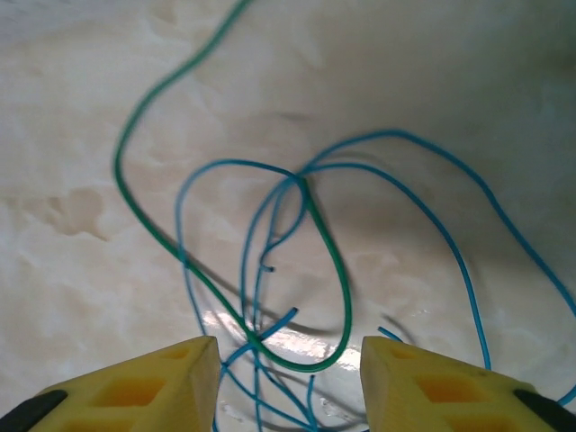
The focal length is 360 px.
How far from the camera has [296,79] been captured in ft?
0.45

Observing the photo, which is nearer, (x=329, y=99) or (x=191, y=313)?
(x=329, y=99)

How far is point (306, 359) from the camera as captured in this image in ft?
0.50

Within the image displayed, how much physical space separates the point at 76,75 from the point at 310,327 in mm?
166

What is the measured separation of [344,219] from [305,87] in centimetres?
5.3

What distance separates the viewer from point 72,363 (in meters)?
0.20

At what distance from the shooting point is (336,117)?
0.441 ft

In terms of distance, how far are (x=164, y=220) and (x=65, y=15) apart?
0.11m

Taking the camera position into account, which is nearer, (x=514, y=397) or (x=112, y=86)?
(x=514, y=397)

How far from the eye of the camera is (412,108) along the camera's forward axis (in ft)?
0.41

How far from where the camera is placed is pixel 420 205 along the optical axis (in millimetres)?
128

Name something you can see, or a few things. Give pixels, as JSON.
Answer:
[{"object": "green strand", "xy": [139, 112]}, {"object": "cables", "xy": [299, 183]}]

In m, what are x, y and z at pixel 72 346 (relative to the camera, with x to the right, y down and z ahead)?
(-0.124, 0.073, 0.201)

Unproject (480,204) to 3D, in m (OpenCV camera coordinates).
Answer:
(0.066, -0.005, 0.122)

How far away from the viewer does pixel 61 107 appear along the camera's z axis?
181 millimetres

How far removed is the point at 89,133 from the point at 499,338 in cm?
20.2

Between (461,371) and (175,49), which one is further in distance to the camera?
(175,49)

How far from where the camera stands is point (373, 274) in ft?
0.45
